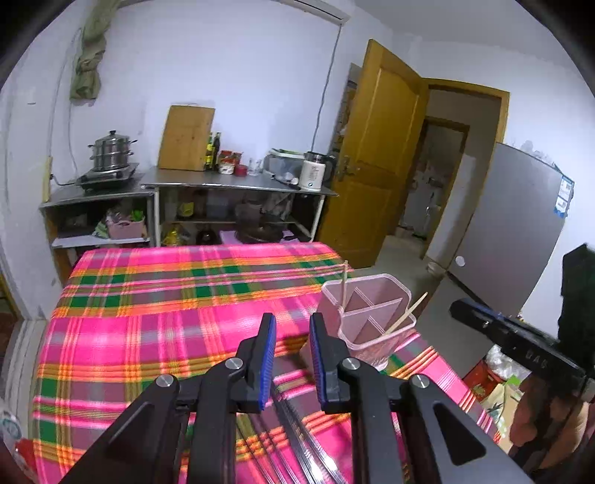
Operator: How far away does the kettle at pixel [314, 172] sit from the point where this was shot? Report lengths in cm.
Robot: 131.6
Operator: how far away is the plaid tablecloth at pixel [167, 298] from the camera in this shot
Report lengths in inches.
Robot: 15.4
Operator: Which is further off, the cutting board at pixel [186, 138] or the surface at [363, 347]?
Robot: cutting board at pixel [186, 138]
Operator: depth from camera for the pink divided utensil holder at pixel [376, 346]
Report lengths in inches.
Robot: 11.1
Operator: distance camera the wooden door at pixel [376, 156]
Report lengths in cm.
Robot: 155.1
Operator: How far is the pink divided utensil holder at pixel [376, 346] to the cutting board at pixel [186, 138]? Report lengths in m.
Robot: 1.527
